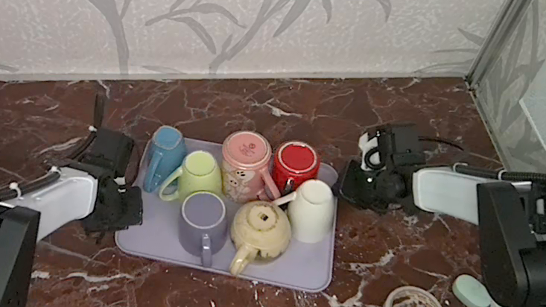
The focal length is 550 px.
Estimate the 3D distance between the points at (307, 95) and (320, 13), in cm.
18.1
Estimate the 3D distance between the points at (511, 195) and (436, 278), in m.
0.43
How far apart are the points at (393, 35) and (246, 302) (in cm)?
67.7
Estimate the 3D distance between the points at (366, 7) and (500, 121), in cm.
39.8
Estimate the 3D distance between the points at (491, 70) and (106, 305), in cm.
97.3
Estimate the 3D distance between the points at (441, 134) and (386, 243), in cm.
30.3
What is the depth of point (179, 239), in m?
0.97
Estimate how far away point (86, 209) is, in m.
0.71
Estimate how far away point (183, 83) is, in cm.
124.7
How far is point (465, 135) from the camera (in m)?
1.15
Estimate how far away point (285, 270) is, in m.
0.94
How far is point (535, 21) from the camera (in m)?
1.09
